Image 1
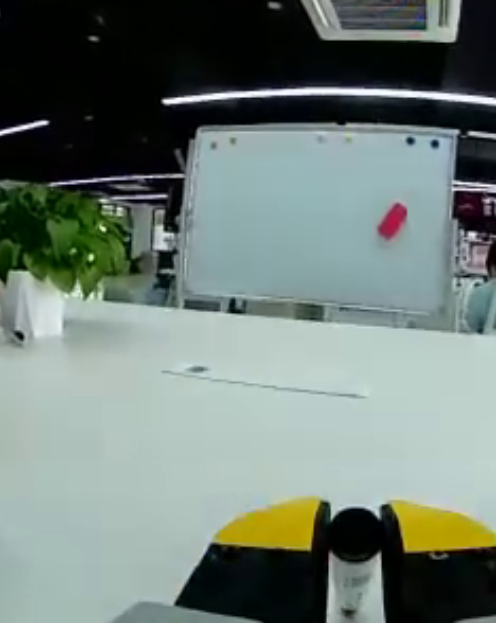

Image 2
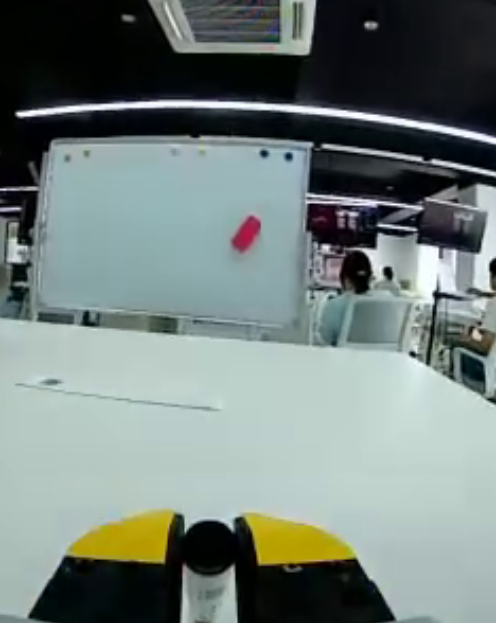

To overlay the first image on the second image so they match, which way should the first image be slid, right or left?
left
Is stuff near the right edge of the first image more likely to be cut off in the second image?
no
